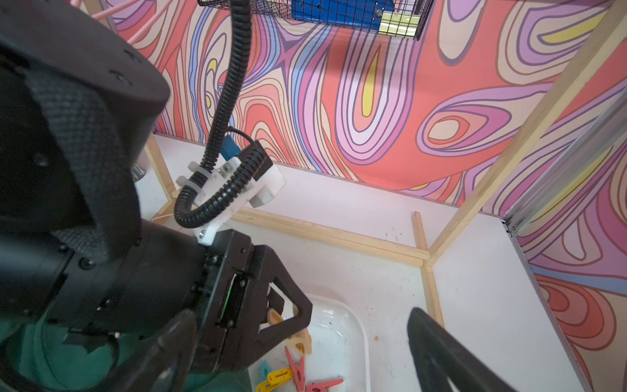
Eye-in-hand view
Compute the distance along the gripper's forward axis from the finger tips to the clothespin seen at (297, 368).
5 inches
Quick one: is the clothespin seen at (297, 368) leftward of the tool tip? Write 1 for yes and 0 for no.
1
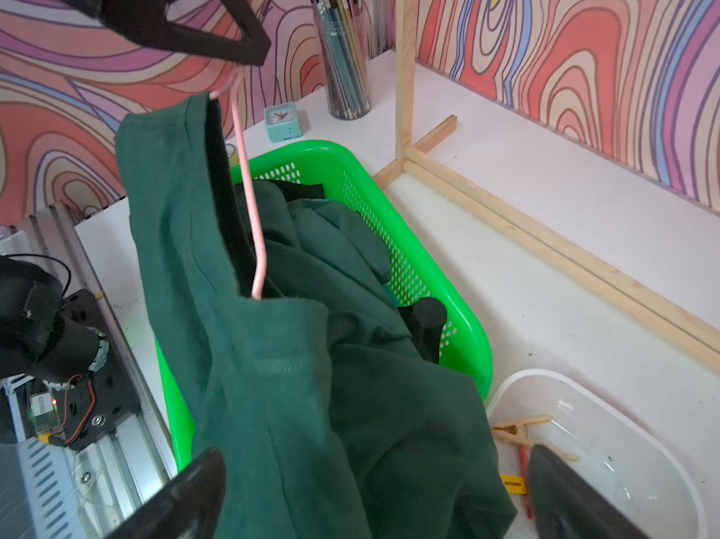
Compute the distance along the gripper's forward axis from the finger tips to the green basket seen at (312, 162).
16 inches
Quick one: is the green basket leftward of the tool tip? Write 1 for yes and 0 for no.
1
